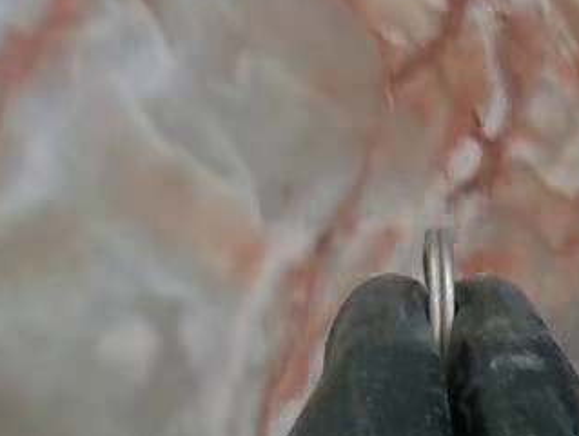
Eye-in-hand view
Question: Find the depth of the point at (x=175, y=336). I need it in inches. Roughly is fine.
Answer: 12 inches

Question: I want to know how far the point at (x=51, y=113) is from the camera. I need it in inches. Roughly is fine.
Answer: 10 inches

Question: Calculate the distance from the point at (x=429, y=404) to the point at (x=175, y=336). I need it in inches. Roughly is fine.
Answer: 10 inches

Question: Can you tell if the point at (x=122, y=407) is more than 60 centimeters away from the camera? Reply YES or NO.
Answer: NO

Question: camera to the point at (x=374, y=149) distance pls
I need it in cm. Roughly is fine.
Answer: 36 centimeters

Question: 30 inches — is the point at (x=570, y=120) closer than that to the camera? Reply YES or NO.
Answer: YES

